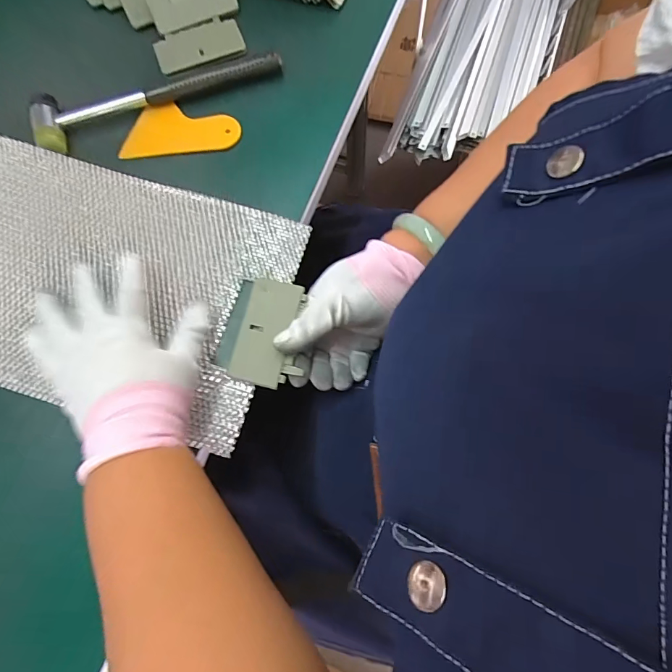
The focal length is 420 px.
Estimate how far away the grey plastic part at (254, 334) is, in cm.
33.9
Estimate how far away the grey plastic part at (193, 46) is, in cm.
41.8
